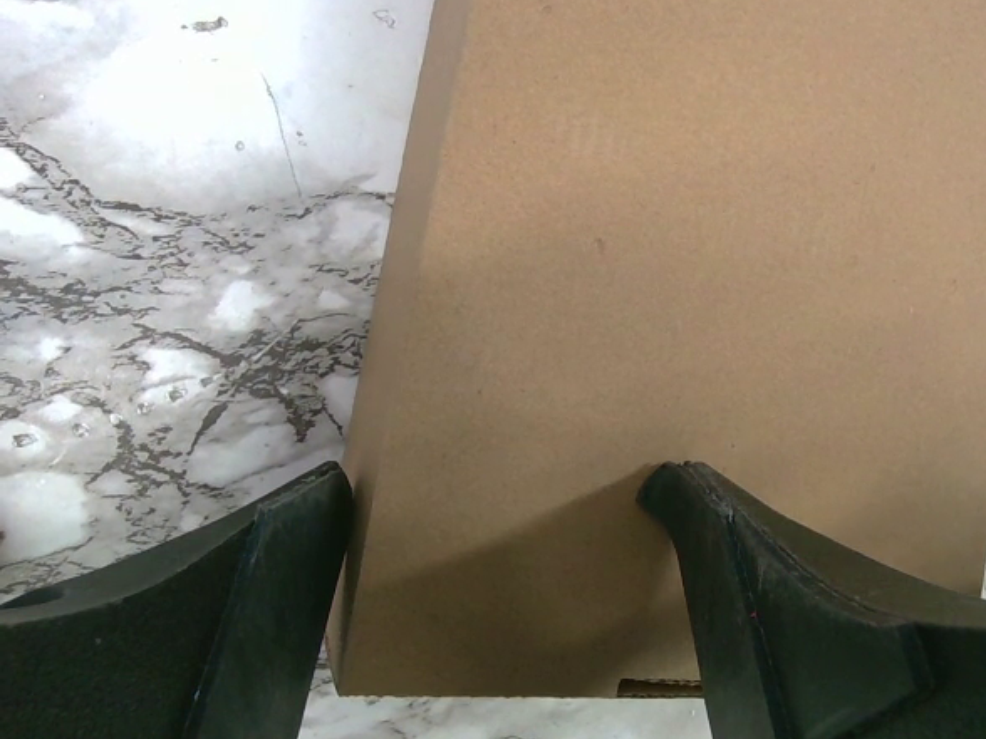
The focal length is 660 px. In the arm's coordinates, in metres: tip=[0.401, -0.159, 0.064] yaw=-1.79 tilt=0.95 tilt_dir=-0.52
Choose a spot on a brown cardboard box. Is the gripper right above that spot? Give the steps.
Brown cardboard box: pixel (713, 223)
Where the gripper would land: (511, 477)
Error right in the image ≈ 0.043 m
Error up in the image ≈ 0.059 m
Image right, in the arm's axes = (cos(yaw), sin(yaw)) = (cos(-1.79), sin(-1.79)) = (-0.217, -0.976)
Image up, in the arm's axes = (-sin(yaw), cos(yaw)) = (0.976, -0.217)
Move = error right × image right + error up × image up = 0.043 × (-0.217, -0.976) + 0.059 × (0.976, -0.217) = (0.048, -0.055) m
New position = tip + move = (0.401, -0.159) + (0.048, -0.055) = (0.449, -0.214) m
Distance to move = √(0.048² + (-0.055)²) = 0.073 m
Lined up (within 0.02 m)? 0.073 ≥ 0.02, so no
